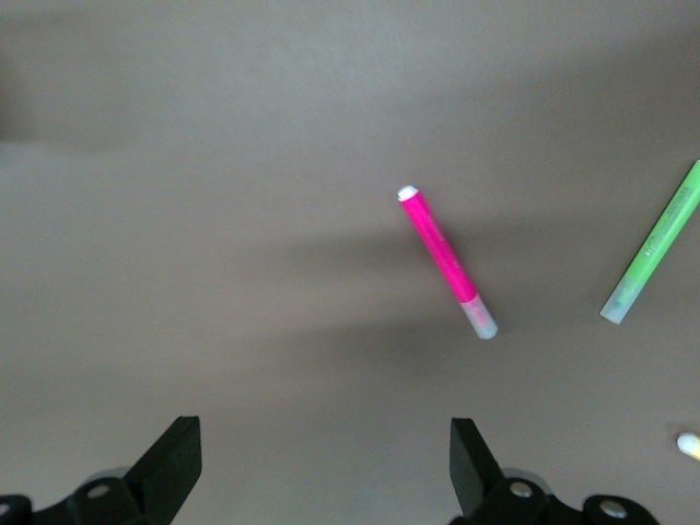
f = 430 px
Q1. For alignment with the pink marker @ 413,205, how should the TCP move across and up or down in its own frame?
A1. right by 5.3 cm and up by 9.4 cm

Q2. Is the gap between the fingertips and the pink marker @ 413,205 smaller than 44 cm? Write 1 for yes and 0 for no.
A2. 1

